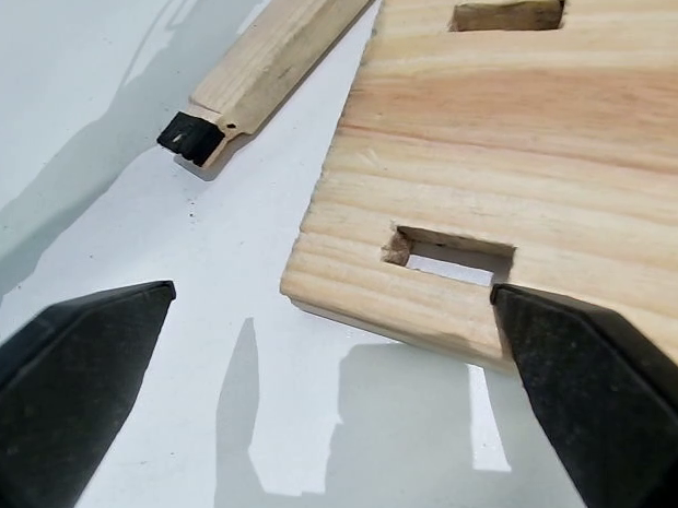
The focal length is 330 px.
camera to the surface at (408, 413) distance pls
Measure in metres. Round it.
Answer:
About 0.12 m.
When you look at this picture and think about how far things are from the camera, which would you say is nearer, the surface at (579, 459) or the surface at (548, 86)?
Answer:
Pretty sure it's the surface at (579, 459).
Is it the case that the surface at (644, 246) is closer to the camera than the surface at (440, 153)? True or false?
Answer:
True
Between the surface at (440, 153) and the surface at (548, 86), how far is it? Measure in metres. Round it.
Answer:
Somewhere around 0.04 m.
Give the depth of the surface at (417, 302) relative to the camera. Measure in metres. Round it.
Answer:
Depth: 0.11 m.
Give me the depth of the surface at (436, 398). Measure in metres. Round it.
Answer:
It's 0.12 m away.
